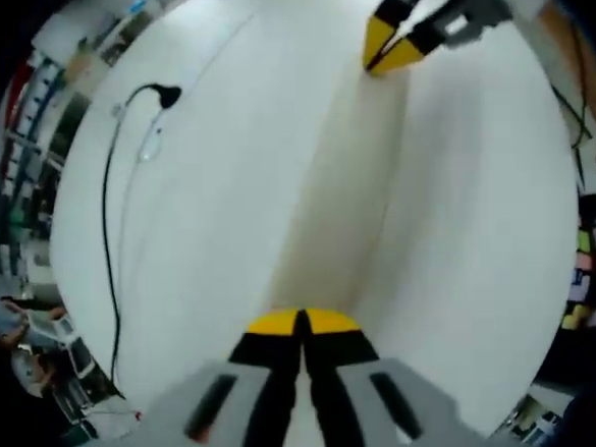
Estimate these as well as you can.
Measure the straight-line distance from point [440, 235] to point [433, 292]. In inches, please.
Around 1.8 in, point to point.
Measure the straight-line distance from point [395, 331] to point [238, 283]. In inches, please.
Around 5.2 in, point to point.
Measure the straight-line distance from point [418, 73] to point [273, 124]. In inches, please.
Around 6.4 in, point to point.
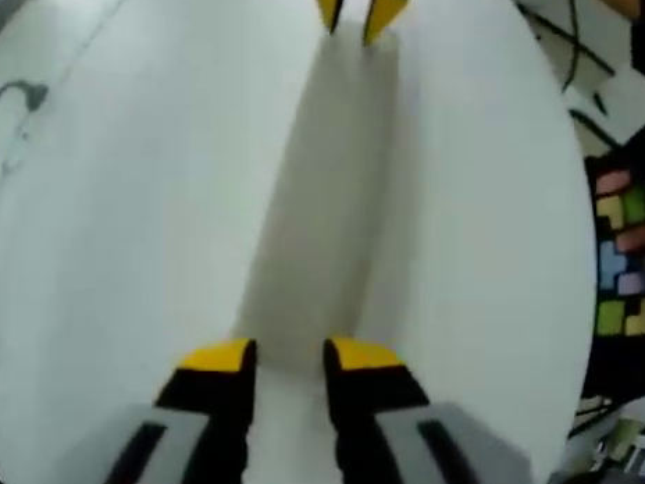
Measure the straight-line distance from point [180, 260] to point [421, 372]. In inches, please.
Around 6.3 in, point to point.
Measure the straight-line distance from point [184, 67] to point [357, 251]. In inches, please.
Around 8.1 in, point to point.
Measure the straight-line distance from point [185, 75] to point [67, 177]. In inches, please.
Around 5.2 in, point to point.
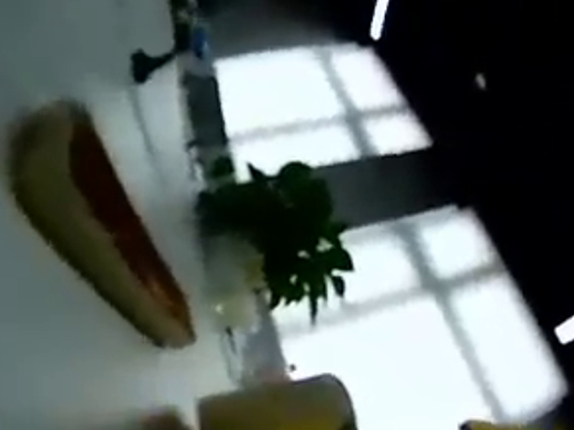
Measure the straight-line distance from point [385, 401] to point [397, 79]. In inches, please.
Around 123.1 in, point to point.
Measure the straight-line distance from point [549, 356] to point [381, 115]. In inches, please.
Around 101.1 in, point to point.
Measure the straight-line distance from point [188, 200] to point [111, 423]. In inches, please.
Around 28.0 in, point to point.
